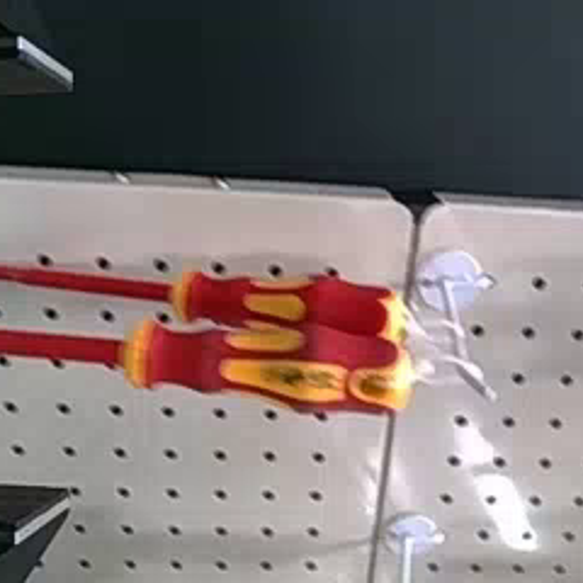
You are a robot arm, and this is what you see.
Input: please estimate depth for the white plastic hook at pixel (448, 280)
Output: 27.7 centimeters
